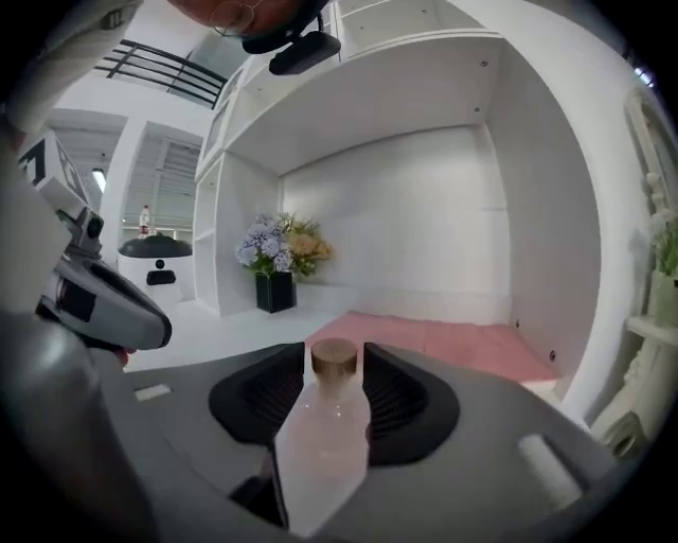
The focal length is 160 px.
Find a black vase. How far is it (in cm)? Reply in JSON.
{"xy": [277, 297], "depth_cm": 44.9}
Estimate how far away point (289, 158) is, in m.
0.45
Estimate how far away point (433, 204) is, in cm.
32.1
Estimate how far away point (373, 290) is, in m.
0.39
